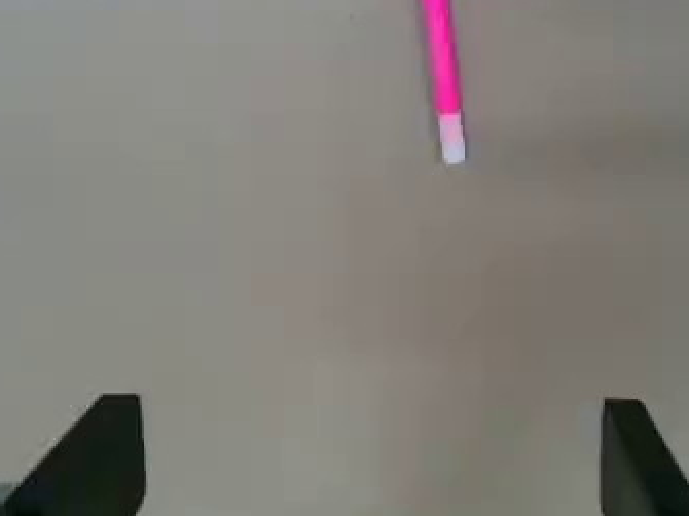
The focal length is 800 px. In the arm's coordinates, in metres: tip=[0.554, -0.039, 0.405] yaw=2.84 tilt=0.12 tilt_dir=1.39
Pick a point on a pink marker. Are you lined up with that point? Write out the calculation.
Pink marker: at (441, 64)
Spot straight below the gripper: (408, 84)
Gap right in the picture ≈ 0.021 m
Gap up in the picture ≈ 0.015 m
Picture right, in the arm's axes = (cos(yaw), sin(yaw)) = (cos(2.84), sin(2.84)) = (-0.955, 0.297)
Picture up, in the arm's axes = (-sin(yaw), cos(yaw)) = (-0.297, -0.955)
Move = gap right × picture right + gap up × picture up = 0.021 × (-0.955, 0.297) + 0.015 × (-0.297, -0.955) = (-0.025, -0.008) m
New position = tip + move = (0.554, -0.039) + (-0.025, -0.008) = (0.529, -0.047) m
Length of the move = √((-0.025)² + (-0.008)²) = 0.026 m
Lined up (within 0.02 m)? 0.026 ≥ 0.02, so no
